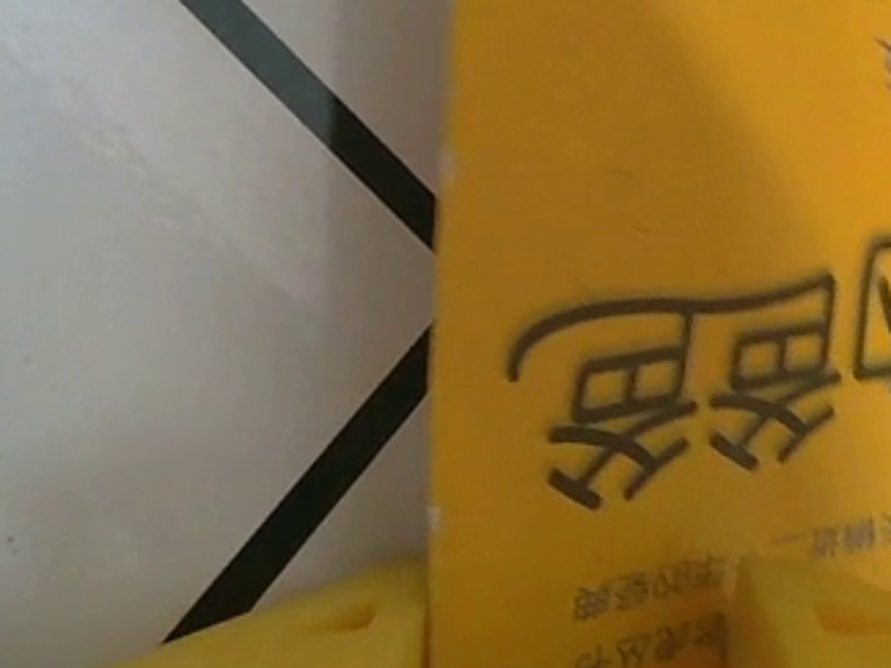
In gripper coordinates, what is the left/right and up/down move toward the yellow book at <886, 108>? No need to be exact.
Right 3 cm; up 4 cm
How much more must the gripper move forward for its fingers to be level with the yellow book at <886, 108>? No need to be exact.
Approx. 3 cm
